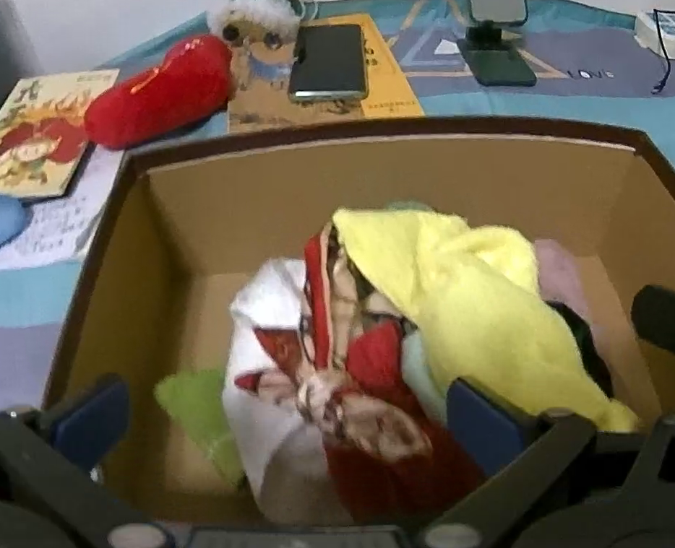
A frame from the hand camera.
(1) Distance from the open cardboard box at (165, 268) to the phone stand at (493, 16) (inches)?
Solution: Approx. 16.9 in.
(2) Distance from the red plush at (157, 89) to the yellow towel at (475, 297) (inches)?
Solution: Approx. 14.8 in.
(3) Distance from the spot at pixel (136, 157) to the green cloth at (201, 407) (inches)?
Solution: Approx. 5.6 in.
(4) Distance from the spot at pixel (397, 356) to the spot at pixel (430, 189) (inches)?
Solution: Approx. 5.1 in.
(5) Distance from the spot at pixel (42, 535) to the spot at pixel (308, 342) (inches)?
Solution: Approx. 6.7 in.
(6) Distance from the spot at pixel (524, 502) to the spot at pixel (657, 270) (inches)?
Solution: Approx. 10.9 in.
